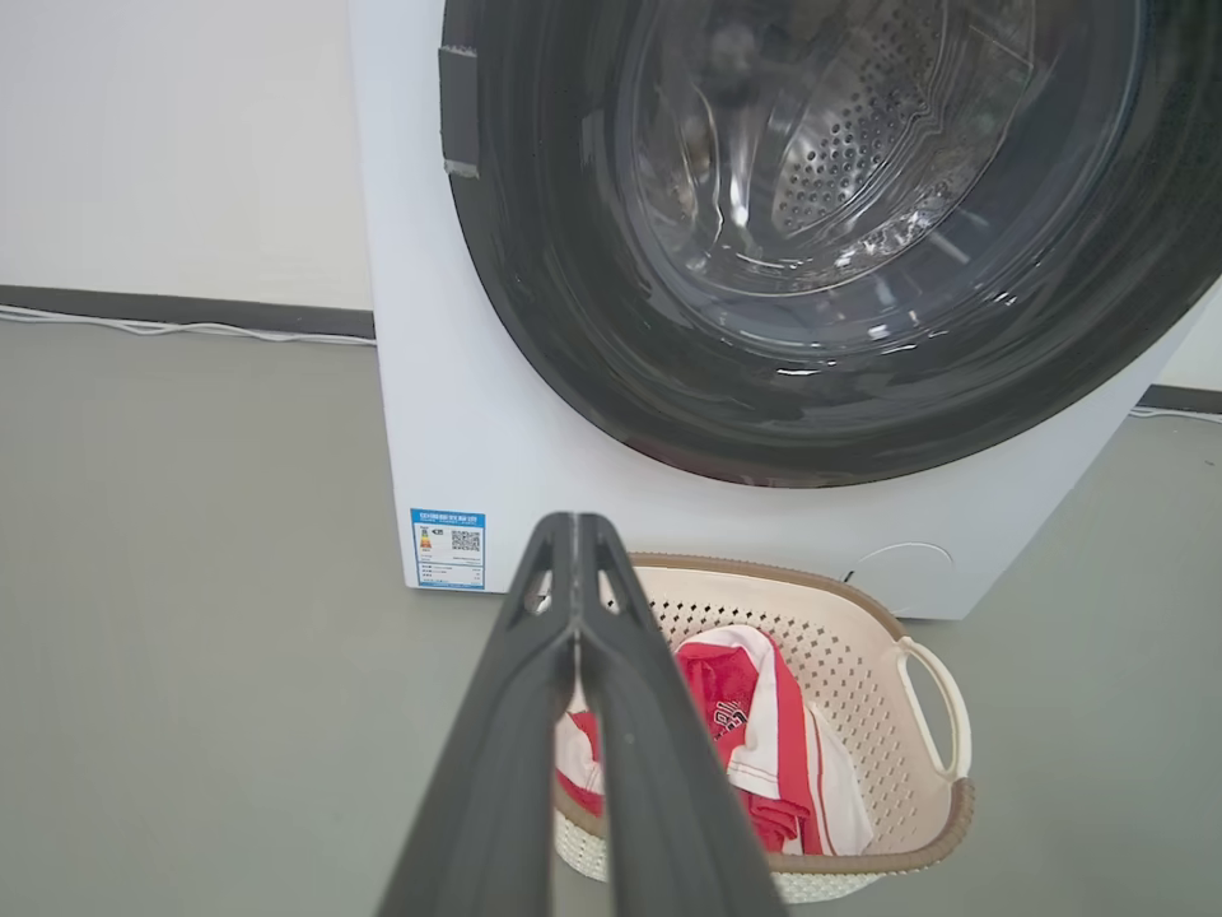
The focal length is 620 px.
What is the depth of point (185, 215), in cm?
89.8
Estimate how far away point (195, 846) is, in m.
0.443
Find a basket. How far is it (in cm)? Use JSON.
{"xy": [848, 647], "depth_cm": 51.8}
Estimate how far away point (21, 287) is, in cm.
95.8
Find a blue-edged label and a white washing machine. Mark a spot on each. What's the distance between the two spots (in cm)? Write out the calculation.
Blue-edged label: pixel (447, 533), depth ≈ 57.1 cm
White washing machine: pixel (803, 246), depth ≈ 43.7 cm
Offset in the image plane ≈ 35.6 cm
Depth offset = 57.1 - 43.7 = 13.4 cm
Straight-line distance = sqrt(offset in the image plane^2 + depth offset^2) = sqrt(35.6^2 + 13.4^2) = 38.0 cm
